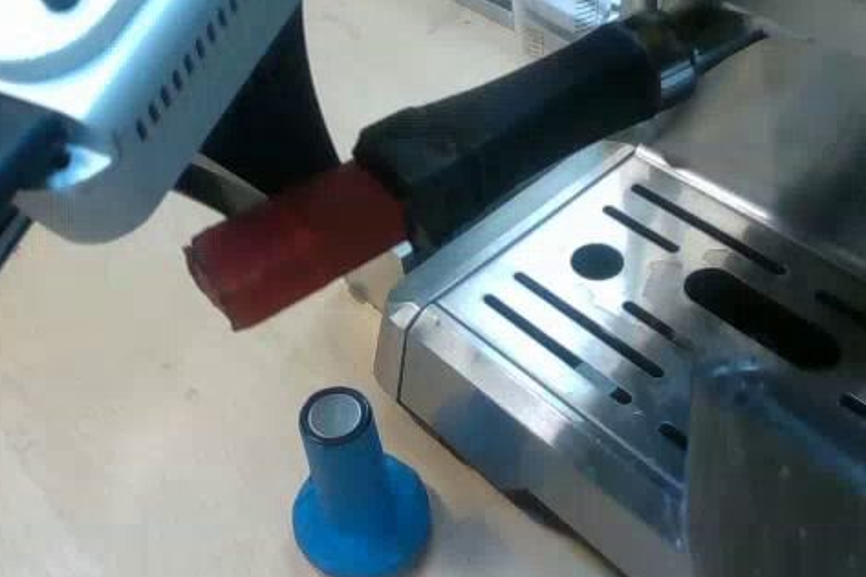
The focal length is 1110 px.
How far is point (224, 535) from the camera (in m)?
0.42
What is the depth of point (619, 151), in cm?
45.4
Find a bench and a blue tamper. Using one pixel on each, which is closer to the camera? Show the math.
Bench: pixel (118, 440), depth ≈ 46.5 cm
Blue tamper: pixel (357, 504), depth ≈ 38.2 cm
Depths: 38.2 < 46.5
Closer to the camera: blue tamper
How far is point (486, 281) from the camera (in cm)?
41.6
